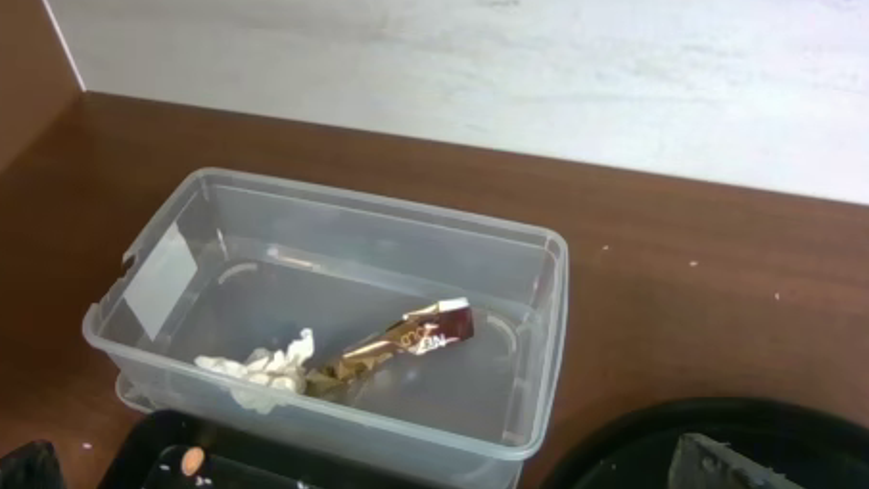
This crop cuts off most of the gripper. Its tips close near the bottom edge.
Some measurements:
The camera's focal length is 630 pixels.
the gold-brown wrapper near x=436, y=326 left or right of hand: right
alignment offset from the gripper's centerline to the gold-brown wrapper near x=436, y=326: 0.052 m right / 0.201 m down
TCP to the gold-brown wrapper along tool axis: 0.352 m
